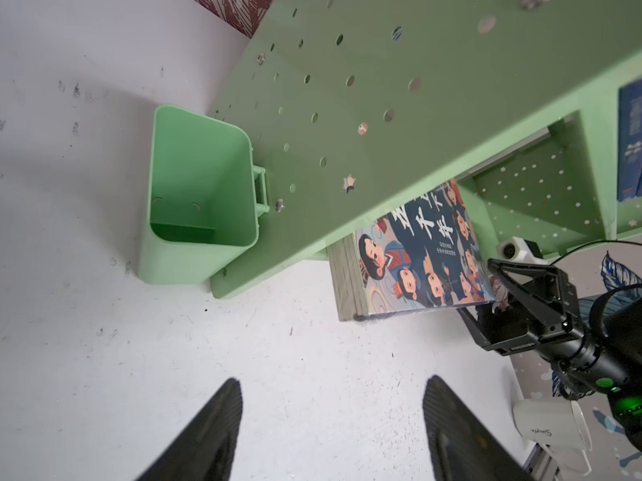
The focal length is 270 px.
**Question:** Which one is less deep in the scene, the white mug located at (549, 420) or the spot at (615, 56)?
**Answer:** The spot at (615, 56).

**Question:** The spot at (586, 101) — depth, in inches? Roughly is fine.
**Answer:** Close to 3 in.

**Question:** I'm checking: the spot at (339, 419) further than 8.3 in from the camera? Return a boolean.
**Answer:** True

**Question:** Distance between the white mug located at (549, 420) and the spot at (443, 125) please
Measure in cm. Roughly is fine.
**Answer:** About 70 cm apart.

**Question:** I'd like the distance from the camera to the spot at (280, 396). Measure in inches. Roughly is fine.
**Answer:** Close to 10 in.

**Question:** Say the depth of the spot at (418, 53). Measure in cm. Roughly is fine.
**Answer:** The depth is 11 cm.

